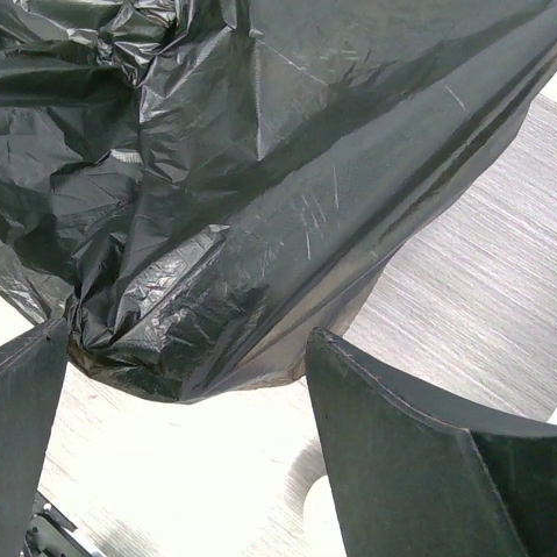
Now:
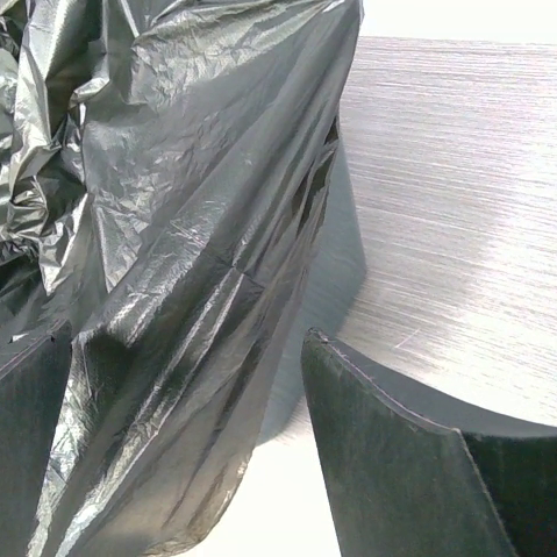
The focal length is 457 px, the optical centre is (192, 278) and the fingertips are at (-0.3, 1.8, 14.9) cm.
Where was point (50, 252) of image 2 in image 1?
[161, 77]
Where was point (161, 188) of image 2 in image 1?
[347, 54]
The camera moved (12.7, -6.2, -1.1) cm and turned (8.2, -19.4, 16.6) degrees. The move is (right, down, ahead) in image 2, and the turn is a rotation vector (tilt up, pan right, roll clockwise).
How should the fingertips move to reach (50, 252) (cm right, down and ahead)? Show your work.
In image 1: (161, 77)
Lens distortion: small
With the camera's turn undone = (161, 77) rotated by (-8.2, 19.4, -16.6) degrees = (268, 143)
Parallax in x = 268 - 50 = 218 px
Pixels from centre = 268 - 192 = 76 px
Depth = (focal length * move right - pixels from centre * move ahead) / parallax = (457 * 12.7 - 76 * (-1.1)) / 218 = (5803.9 - (-83.6)) / 218 = 5887.5 / 218 = 27.0 cm
Right of the camera = (x - centre x) * depth / focal length = (50 - 192) * 27.0 / 457 = -8.4 cm
Down from the camera = (y - centre y) * depth / focal length = (252 - 278) * 27.0 / 457 = -1.5 cm
Offset = (right, down, depth) - fingertips = (-8.4, -1.5, 27.0) - (-0.3, 1.8, 14.9) = (-8.1, -3.3, 12.1) cm
Is that point where the fingertips would close? no
